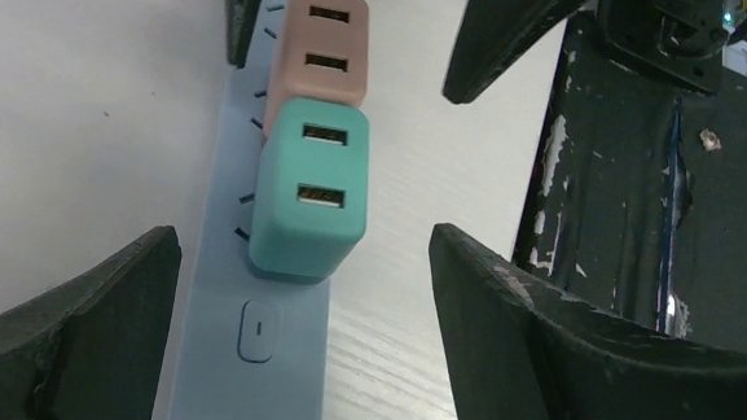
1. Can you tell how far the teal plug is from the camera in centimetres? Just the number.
14.3
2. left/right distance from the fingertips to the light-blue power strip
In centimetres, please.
left 1.6
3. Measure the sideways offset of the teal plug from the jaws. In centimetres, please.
right 0.2
